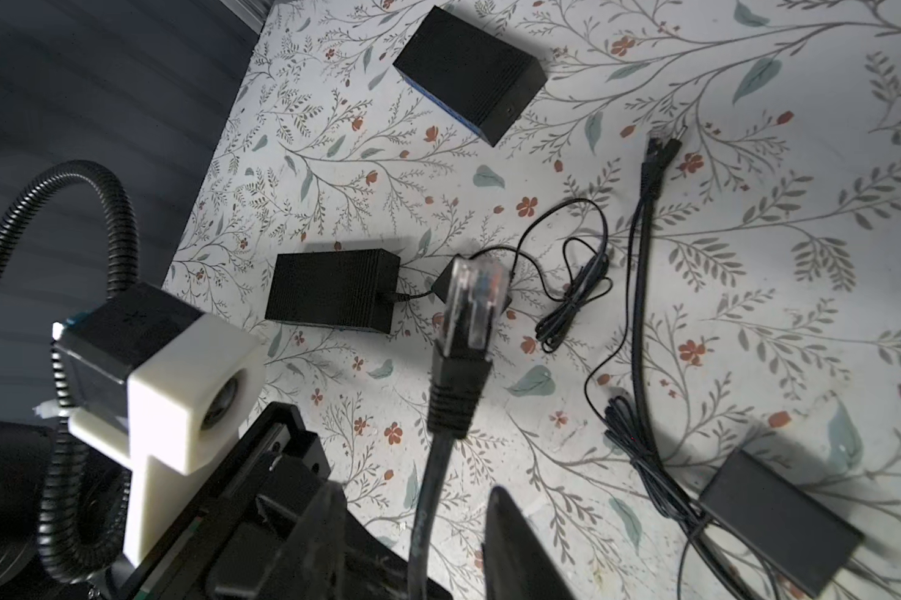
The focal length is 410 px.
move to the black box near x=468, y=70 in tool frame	right by 5.2 centimeters, up by 7.4 centimeters and forward by 32.9 centimeters
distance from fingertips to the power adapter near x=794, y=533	20.1 centimeters
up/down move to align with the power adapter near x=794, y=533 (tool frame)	down by 9.1 centimeters
